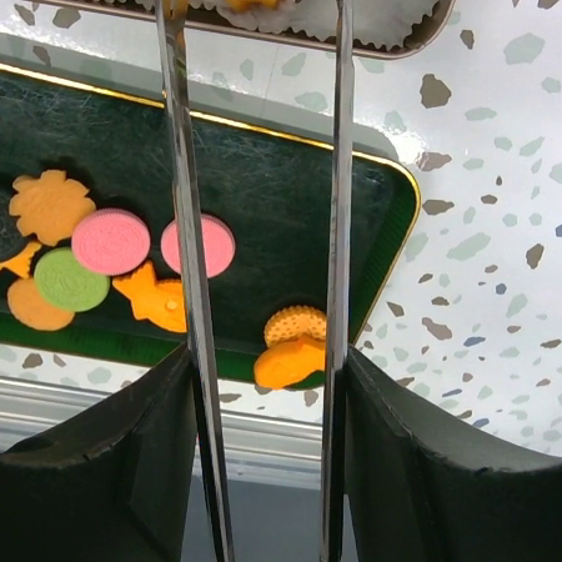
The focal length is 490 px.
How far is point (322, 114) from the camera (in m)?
0.264
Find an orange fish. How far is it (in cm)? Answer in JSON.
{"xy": [157, 300], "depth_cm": 31.3}
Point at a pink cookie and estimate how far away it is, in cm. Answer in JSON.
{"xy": [110, 242], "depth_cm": 28.7}
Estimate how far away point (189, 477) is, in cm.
12.4
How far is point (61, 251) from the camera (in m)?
0.294
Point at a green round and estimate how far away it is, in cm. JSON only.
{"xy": [69, 286], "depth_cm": 30.6}
